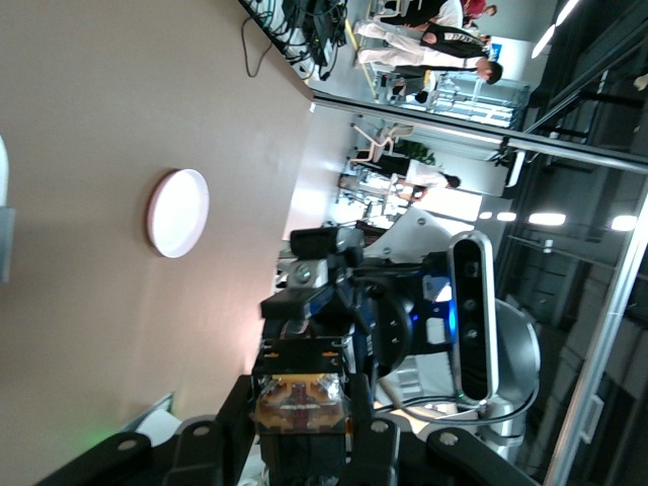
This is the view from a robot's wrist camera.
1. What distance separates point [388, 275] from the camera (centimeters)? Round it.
25cm
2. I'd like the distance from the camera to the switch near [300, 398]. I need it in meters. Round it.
0.13m
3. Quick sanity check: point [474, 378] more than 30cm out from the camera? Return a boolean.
false
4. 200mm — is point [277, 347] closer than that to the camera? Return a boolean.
true
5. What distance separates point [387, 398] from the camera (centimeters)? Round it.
27cm
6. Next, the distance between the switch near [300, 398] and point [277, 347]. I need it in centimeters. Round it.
2cm
